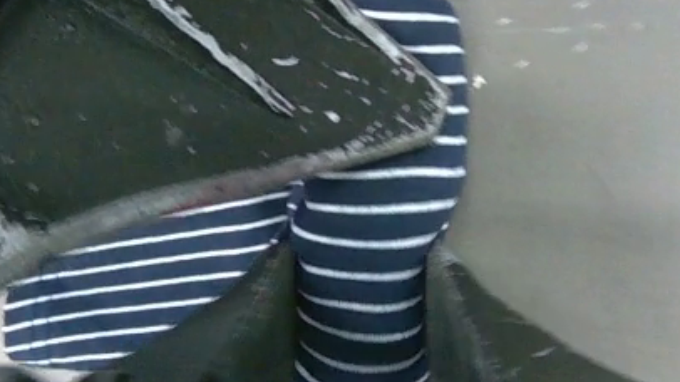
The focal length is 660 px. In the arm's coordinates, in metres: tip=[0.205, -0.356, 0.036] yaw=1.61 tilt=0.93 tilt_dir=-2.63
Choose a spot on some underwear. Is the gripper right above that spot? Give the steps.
Underwear: at (382, 188)
Spot straight below the gripper: (359, 257)
Error right in the picture ≈ 0.011 m
Error up in the picture ≈ 0.018 m
Picture right, in the arm's axes = (cos(yaw), sin(yaw)) = (cos(1.61), sin(1.61)) = (-0.039, 0.999)
Picture up, in the arm's axes = (-sin(yaw), cos(yaw)) = (-0.999, -0.039)
Move = error right × picture right + error up × picture up = 0.011 × (-0.039, 0.999) + 0.018 × (-0.999, -0.039) = (-0.018, 0.010) m
New position = tip + move = (0.205, -0.356) + (-0.018, 0.010) = (0.187, -0.346) m
Length of the move = √((-0.018)² + 0.010²) = 0.021 m
Lined up (within 0.02 m)? 0.021 ≥ 0.02, so no
